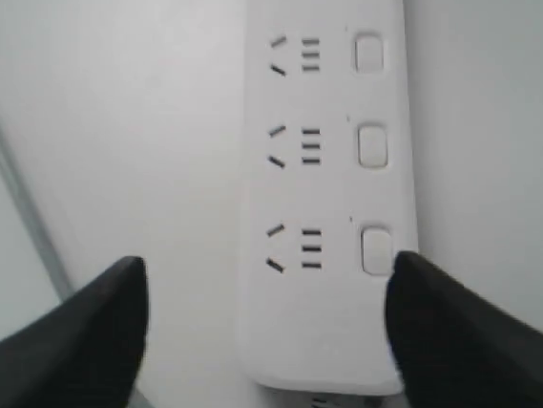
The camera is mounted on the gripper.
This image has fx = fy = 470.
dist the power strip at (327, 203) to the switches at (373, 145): 2.9 centimetres
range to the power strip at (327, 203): 17.7 centimetres
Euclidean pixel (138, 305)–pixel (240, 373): 10.4 centimetres
